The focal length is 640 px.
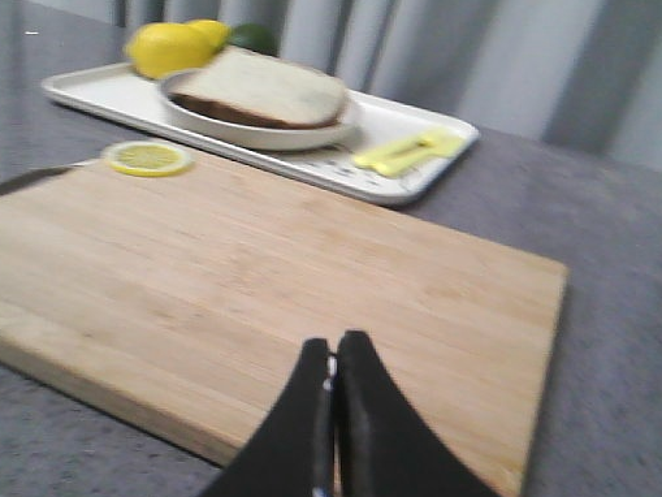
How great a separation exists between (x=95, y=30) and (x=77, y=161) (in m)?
0.47

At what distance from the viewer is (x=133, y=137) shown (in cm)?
54.8

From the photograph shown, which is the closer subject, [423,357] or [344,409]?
[344,409]

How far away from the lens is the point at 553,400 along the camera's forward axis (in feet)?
1.03

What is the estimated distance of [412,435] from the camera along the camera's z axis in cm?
8.1

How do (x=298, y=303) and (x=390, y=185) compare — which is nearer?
(x=298, y=303)

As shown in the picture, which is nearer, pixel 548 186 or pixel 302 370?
pixel 302 370

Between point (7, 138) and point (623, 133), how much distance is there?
63.3 cm

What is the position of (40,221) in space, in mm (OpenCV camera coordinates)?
(-164, -15, 364)

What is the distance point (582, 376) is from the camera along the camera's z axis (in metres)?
0.34

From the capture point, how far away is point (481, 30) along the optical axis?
77.0 cm

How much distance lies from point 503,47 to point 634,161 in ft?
0.66

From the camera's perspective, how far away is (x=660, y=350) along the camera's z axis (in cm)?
36.8

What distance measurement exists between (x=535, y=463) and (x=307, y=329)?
11.5cm

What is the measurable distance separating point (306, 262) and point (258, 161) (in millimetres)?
173

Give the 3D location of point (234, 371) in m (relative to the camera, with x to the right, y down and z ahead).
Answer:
(-0.041, 0.052, 0.277)

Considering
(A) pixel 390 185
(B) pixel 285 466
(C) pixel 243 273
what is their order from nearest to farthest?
(B) pixel 285 466 < (C) pixel 243 273 < (A) pixel 390 185

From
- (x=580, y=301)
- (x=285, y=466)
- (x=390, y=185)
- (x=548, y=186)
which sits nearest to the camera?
(x=285, y=466)

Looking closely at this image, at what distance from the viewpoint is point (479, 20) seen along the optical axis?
0.77 m

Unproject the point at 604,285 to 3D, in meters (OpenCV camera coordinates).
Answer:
(0.182, 0.024, 0.431)

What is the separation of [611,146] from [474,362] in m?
0.53

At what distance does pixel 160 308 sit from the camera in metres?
0.31

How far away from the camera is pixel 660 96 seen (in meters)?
0.70
